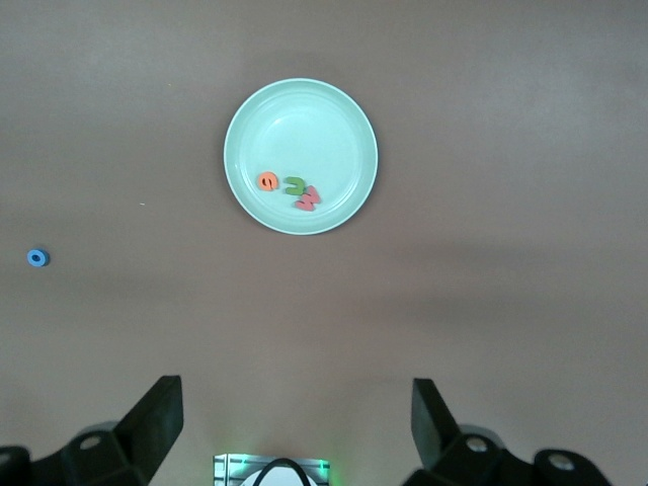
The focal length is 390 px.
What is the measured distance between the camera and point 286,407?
63.2 centimetres

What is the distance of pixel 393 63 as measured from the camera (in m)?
0.500

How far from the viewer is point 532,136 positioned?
20.76 inches

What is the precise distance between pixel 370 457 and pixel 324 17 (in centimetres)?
67.1

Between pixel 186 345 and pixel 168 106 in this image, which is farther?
pixel 186 345

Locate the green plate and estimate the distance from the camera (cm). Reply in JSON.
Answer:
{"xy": [304, 117], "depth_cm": 51.0}

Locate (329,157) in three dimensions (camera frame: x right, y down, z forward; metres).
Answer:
(0.004, -0.116, 0.523)

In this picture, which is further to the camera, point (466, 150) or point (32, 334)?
point (32, 334)

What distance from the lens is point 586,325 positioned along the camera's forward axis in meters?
0.600

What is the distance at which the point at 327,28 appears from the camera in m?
0.489

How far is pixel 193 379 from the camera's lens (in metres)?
0.617

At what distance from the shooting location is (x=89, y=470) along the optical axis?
0.096 m

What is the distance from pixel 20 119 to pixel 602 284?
2.785ft

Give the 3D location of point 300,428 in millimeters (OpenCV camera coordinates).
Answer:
(-44, 304, 643)

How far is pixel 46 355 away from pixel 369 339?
0.500 meters

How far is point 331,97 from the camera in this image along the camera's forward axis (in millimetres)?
494

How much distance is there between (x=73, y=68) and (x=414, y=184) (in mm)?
468

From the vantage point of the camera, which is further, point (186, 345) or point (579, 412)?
point (579, 412)
